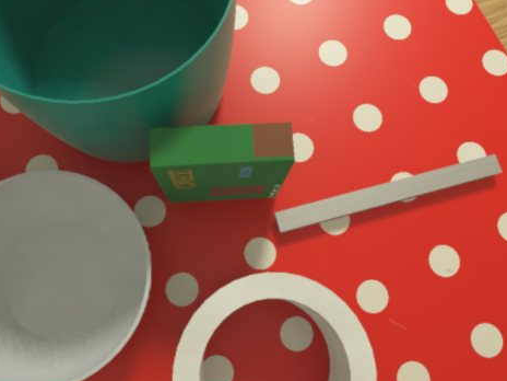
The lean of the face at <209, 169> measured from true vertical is 2°.
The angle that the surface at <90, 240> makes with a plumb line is 90°.
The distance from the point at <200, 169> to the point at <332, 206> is 108 mm.
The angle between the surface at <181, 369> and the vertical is 90°.
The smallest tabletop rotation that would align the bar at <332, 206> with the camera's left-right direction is 16°.
